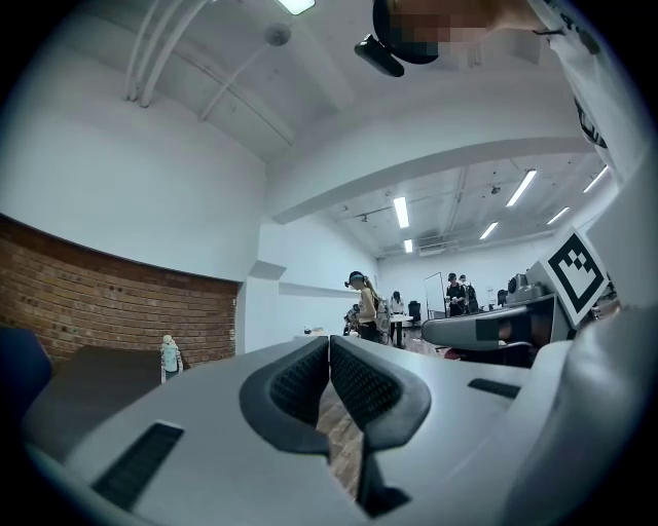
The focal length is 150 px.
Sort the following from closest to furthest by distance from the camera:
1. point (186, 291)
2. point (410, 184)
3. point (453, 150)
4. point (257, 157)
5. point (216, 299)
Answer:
point (453, 150) → point (186, 291) → point (216, 299) → point (257, 157) → point (410, 184)

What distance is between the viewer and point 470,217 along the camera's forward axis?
3.81 m

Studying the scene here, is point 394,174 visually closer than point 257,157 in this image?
Yes

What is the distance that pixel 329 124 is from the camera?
5.632ft

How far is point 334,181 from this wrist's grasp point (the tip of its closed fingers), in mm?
1538

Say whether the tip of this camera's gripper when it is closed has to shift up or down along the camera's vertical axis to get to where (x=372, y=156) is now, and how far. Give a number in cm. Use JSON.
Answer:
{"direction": "up", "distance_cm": 97.9}

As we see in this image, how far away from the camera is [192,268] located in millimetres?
1210

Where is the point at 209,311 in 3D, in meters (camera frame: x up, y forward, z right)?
(-0.571, 1.381, -1.272)

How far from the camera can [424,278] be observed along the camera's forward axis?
5.36 meters

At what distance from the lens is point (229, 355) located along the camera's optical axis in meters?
1.44

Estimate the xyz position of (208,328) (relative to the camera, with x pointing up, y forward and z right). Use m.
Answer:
(-0.739, 1.327, -1.270)

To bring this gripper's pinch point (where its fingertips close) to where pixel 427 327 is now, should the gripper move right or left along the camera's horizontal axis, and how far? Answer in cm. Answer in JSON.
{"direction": "right", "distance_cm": 9.0}

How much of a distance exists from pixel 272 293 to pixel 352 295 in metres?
2.91

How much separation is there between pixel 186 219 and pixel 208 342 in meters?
1.28

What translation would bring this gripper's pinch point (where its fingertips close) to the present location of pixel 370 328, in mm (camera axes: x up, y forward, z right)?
(-950, 1979, 590)

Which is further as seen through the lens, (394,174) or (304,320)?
(304,320)

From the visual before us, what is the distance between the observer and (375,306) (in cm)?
215.0

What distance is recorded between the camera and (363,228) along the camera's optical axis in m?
4.49

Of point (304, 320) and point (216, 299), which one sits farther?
point (304, 320)

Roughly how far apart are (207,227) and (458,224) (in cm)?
628.5

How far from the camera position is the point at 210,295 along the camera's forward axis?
1.43m

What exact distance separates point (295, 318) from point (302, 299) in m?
0.37

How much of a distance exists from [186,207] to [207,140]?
0.98 m

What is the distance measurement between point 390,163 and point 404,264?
17.742 ft

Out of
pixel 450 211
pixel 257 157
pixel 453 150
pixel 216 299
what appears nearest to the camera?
pixel 453 150

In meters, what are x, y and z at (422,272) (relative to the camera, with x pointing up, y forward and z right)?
(-0.551, 5.445, 3.558)

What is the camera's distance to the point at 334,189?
1.42 metres
